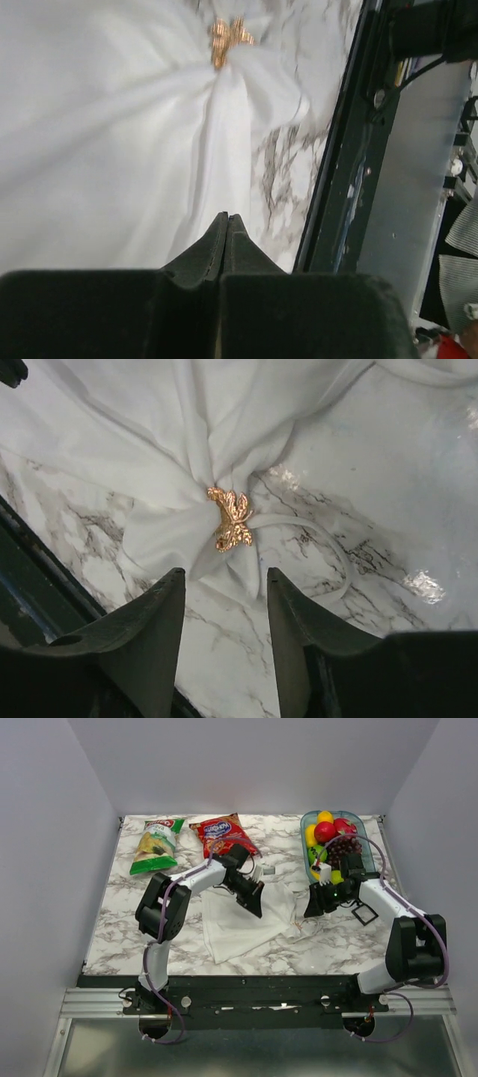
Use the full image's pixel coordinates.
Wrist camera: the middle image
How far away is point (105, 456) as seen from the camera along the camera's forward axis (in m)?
0.242

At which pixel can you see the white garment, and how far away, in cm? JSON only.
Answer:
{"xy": [158, 398], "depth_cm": 21.4}

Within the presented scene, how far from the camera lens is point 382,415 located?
0.166 metres

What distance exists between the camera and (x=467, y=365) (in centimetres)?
14.5

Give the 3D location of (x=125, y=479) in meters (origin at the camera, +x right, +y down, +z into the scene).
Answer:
(-0.077, -0.040, 0.231)

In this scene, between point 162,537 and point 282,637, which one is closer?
point 282,637

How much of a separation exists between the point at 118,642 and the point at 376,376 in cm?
16.3

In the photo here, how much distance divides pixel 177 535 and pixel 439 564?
145 mm

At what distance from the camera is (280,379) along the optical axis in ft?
0.525

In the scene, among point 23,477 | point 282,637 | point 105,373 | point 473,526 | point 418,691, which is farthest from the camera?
point 23,477

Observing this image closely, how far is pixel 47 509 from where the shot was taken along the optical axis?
31.5cm

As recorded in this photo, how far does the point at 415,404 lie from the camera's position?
0.158 metres

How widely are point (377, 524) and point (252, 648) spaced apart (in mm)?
126

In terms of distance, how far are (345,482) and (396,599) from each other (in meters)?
0.071

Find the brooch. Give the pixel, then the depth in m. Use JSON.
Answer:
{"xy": [230, 520], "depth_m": 0.214}

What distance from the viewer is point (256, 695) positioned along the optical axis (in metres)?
0.258

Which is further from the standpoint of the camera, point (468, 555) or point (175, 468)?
point (175, 468)

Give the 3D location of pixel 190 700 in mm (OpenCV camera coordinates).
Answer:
(-41, 140, 296)

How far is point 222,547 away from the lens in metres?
0.220
